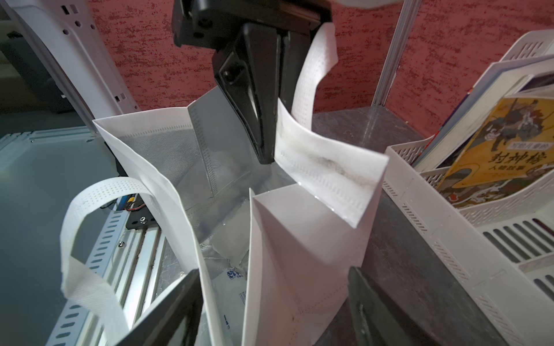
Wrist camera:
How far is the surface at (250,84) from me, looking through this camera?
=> 12.1 centimetres
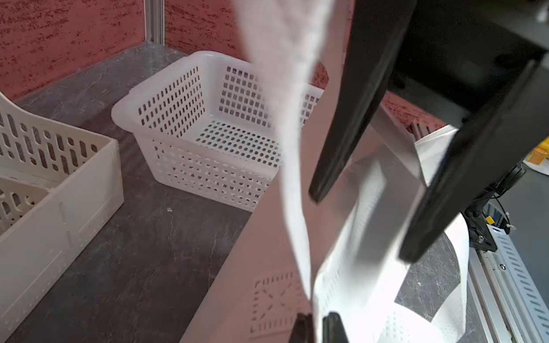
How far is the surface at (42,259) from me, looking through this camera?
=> 28.8 centimetres
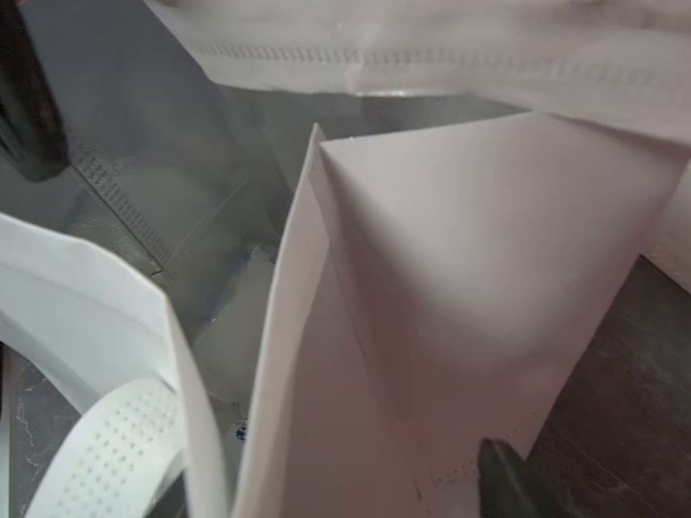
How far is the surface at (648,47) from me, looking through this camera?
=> 6.4 centimetres
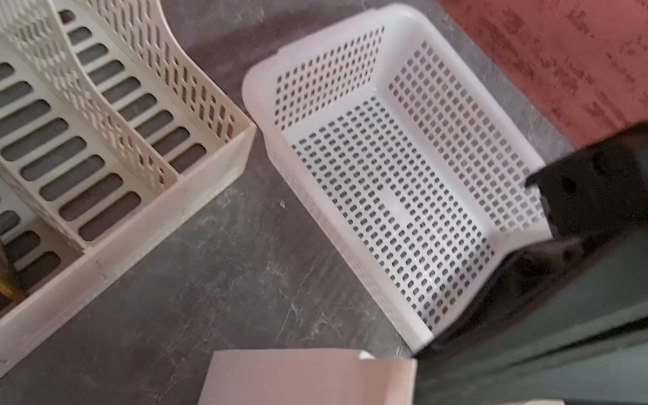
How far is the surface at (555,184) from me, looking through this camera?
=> 14.6 centimetres
